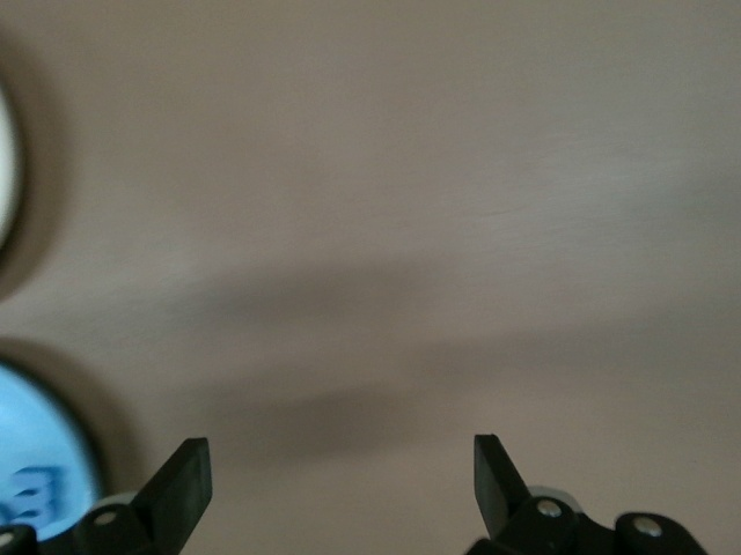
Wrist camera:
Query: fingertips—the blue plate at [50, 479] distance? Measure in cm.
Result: My estimate: 21.9 centimeters.
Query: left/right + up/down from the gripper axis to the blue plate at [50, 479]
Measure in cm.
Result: It's 18.3 centimeters left and 7.2 centimeters down in the gripper's frame.
